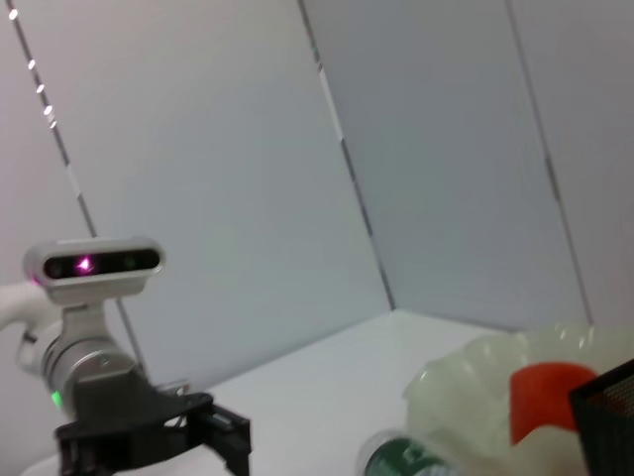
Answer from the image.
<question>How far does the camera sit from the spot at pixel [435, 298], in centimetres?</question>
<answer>88.8 cm</answer>
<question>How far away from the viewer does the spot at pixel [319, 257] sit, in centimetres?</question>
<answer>96.3 cm</answer>
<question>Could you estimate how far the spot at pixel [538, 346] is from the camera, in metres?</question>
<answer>0.580 m</answer>
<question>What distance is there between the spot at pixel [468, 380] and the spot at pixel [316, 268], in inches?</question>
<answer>16.8 in</answer>
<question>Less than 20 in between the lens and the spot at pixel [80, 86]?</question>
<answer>no</answer>
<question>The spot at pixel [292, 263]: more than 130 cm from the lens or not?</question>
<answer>no</answer>
